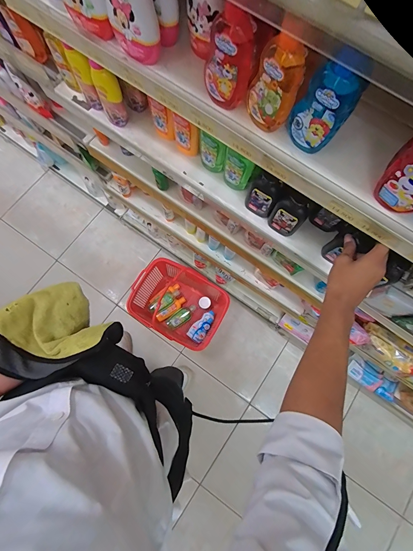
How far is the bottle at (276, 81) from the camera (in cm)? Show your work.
Edges: (291, 34), (258, 127)
Actual size: about 13.3 cm
Apparent size = sqrt((291 - 258)^2 + (127 - 34)^2) = 99 px
Focal length: about 280 px
Distance = focal length * actual size / apparent size = 280 * 13.3 / 99 = 37.6 cm
